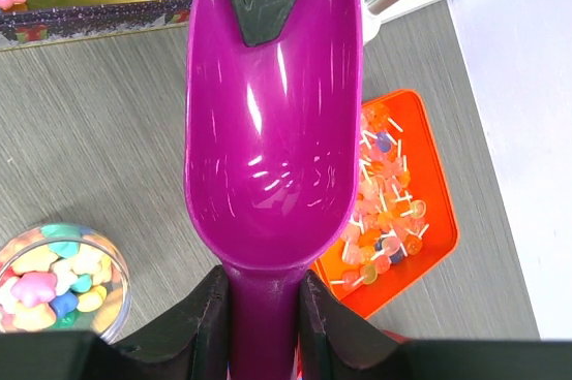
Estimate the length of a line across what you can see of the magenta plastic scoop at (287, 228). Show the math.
Real size ≈ 4.8 cm
Endpoints: (195, 226), (341, 230)
Size in pixels = √((341 - 195)² + (230 - 226)²) = 146 px
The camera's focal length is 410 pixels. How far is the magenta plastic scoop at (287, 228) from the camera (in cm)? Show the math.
Depth = focal length × real size / size in pixels = 410 × 4.8 / 146 = 13.5 cm
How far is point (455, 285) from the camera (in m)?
0.54
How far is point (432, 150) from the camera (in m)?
0.42
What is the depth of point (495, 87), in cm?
51.8
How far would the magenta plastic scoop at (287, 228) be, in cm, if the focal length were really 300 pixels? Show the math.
Depth = focal length × real size / size in pixels = 300 × 4.8 / 146 = 9.9 cm
